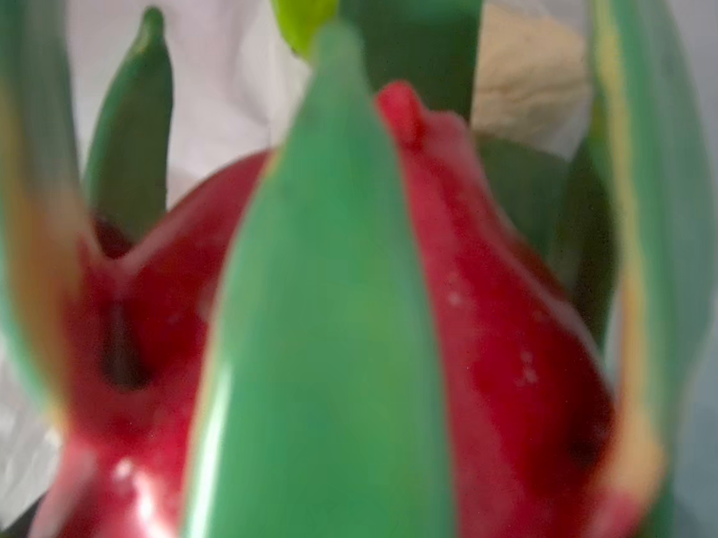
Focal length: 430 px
| the point at (520, 60) depth | 0.167 meters |
| measured depth of the point at (204, 26) | 0.269 meters |
| nearer item, the point at (294, 526) vs the point at (218, 51) | The point at (294, 526) |
| viewer distance to the point at (190, 456) | 0.057 meters |
| distant one of the point at (369, 530), the point at (224, 104) | The point at (224, 104) |
| d(the point at (204, 26), the point at (190, 456)) | 0.288 meters |
